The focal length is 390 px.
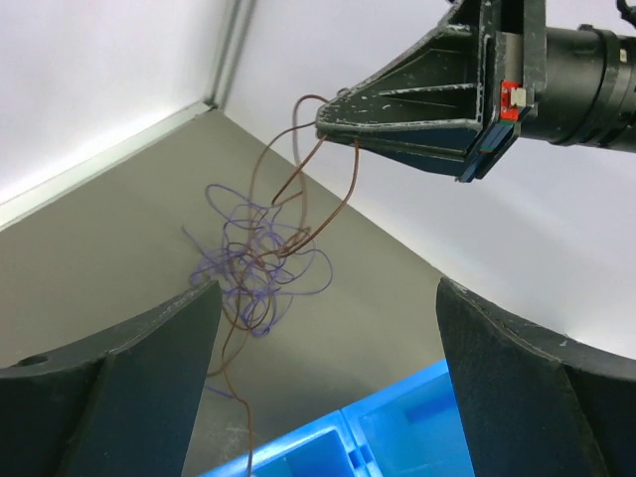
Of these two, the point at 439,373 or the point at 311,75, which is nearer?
the point at 439,373

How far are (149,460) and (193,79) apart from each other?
607 millimetres

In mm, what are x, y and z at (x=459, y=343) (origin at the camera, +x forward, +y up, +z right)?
(121, -33, 43)

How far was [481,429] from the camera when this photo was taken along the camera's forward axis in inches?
4.08

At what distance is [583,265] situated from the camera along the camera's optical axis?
576mm

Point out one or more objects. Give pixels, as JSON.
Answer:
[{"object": "brown cable", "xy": [299, 179]}]

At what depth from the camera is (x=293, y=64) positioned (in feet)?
1.931

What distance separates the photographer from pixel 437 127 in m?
0.184

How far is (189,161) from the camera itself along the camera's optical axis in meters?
0.542

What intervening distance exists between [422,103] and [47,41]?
0.356 metres

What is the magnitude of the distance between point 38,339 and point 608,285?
72.2cm

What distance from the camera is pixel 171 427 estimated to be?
0.341 ft

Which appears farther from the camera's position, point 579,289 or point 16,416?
point 579,289

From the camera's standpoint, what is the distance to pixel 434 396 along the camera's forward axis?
0.407 metres

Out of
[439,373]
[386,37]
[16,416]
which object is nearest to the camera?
[16,416]

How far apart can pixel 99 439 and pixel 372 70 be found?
56.0cm

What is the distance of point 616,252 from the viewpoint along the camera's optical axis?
540mm

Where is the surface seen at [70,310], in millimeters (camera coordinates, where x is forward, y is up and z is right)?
(369, -68, -243)
